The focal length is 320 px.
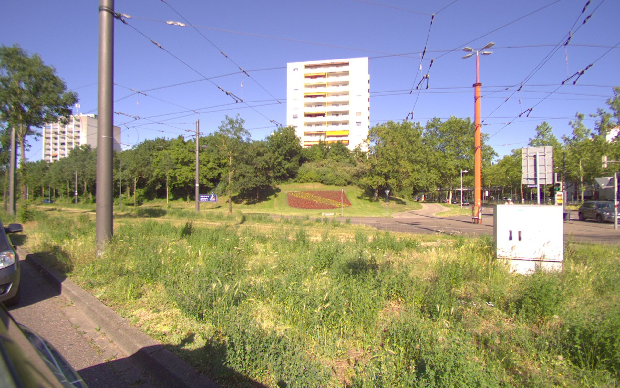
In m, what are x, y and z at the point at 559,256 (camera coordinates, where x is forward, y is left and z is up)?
(6.24, -4.93, -1.20)

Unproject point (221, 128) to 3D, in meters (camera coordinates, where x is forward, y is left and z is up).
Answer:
(24.70, 6.43, 4.78)

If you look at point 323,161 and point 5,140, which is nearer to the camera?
point 5,140

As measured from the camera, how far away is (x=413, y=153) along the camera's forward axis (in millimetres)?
72257

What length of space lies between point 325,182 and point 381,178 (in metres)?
11.8

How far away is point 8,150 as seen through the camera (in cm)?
2411

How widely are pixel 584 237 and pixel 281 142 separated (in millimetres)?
45585

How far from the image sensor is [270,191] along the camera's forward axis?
51769mm

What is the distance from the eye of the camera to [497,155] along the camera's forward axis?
229 ft

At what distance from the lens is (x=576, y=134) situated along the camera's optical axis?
146 feet

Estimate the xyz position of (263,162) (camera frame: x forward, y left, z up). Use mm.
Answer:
(45172, 5854, 4180)

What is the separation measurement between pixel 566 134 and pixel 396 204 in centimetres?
2584

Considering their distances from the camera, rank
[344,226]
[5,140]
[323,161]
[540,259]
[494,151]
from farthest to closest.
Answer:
1. [494,151]
2. [323,161]
3. [5,140]
4. [344,226]
5. [540,259]

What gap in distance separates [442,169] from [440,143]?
19.4ft

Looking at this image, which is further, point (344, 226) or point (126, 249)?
point (344, 226)

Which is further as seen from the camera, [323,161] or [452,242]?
[323,161]

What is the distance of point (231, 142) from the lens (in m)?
24.4

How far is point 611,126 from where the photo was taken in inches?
1448

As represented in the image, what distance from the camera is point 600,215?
2474 centimetres

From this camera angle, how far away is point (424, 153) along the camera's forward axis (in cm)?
7124

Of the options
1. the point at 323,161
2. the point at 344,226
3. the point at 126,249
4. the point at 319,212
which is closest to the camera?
the point at 126,249

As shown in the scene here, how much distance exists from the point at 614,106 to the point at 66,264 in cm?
5019

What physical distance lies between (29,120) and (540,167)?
36960 mm
